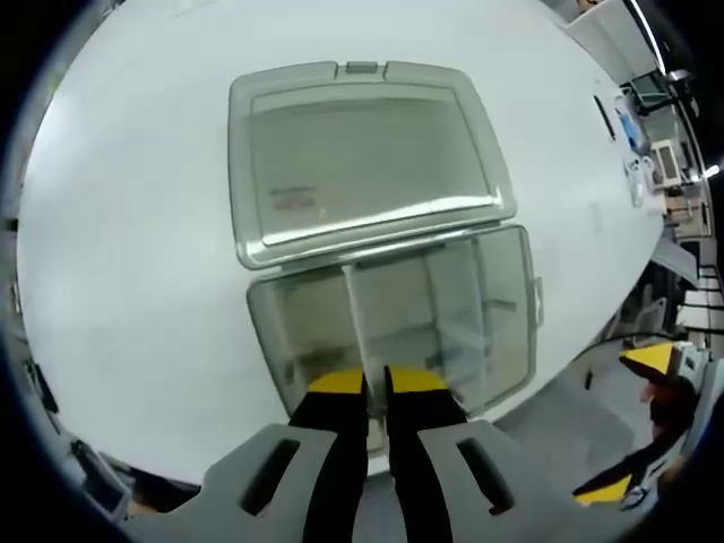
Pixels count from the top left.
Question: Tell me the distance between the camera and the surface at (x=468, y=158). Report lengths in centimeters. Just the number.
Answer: 14.1

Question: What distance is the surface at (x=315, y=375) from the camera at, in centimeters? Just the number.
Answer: 14.6

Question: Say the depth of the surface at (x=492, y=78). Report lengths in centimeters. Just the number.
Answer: 18.3

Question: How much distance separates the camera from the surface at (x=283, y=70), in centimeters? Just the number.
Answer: 10.2

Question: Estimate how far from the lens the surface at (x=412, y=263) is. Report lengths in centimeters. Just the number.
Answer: 16.1

